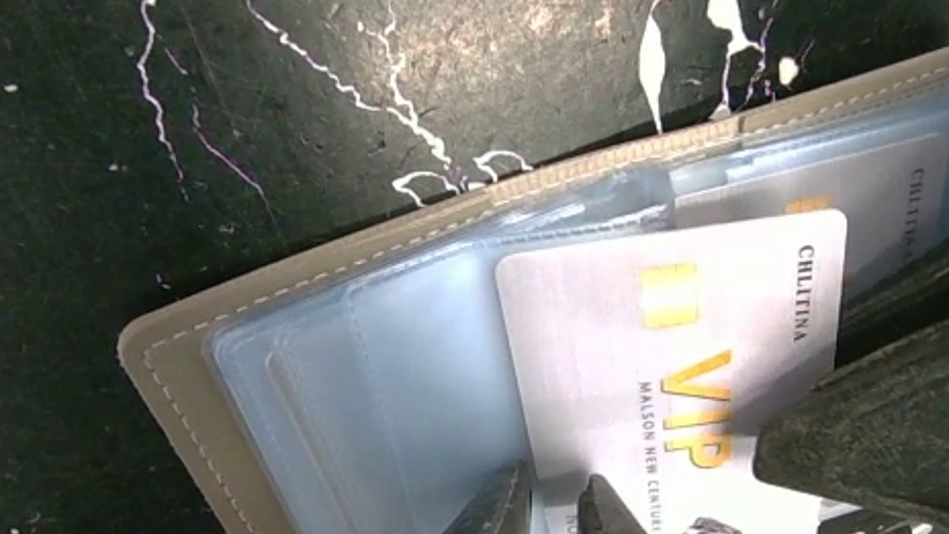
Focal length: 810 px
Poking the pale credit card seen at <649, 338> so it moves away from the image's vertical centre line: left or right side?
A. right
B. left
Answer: B. left
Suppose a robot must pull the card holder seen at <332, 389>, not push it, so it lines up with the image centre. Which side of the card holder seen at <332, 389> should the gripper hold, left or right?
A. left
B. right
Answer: B. right
